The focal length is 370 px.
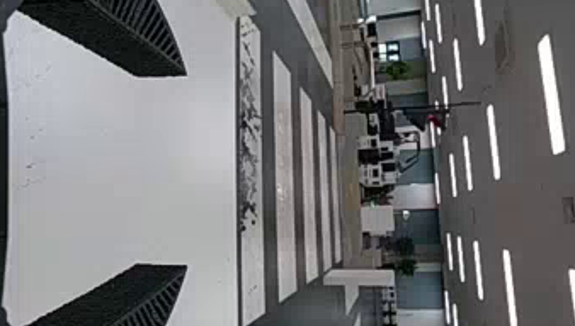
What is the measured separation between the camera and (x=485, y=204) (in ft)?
22.176

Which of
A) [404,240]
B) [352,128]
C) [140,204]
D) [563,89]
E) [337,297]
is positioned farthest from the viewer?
[404,240]

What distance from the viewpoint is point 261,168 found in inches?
114.78

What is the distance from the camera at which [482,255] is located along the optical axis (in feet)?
23.719

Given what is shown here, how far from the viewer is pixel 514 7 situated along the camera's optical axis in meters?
4.608

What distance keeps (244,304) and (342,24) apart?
244.58 inches

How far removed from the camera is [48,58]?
341mm

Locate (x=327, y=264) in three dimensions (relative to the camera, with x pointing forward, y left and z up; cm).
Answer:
(505.8, -55.6, -140.0)

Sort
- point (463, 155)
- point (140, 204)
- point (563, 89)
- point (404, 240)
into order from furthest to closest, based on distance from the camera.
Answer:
1. point (404, 240)
2. point (463, 155)
3. point (563, 89)
4. point (140, 204)

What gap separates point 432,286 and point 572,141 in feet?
36.960

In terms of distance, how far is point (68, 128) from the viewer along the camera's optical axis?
0.353 m

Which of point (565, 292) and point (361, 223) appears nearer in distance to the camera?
point (565, 292)

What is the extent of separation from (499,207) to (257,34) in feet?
16.375

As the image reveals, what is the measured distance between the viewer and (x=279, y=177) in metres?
3.337

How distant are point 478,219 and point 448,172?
13.173 feet

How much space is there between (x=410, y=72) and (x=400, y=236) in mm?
6162

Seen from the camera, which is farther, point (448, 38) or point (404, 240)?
point (404, 240)

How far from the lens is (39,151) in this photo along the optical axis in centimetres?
32.4

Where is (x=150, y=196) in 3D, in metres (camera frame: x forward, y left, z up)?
(0.453, 0.162, -0.040)

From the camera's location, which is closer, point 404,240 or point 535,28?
point 535,28

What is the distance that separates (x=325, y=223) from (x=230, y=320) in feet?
15.235

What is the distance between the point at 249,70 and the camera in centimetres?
283.2

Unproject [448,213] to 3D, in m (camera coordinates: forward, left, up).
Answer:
(11.710, -5.275, -1.651)
